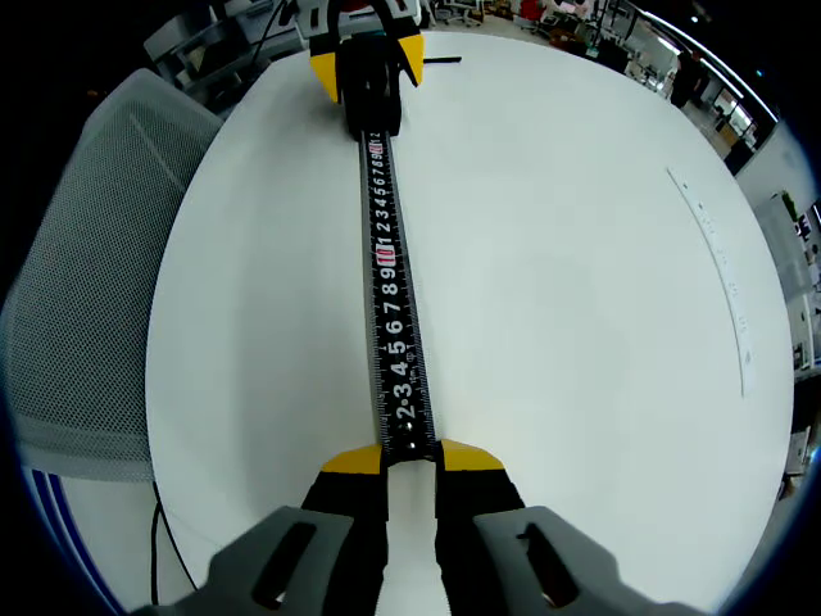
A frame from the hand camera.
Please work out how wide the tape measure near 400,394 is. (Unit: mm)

About 24 mm

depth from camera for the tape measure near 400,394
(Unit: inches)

About 4.7 in

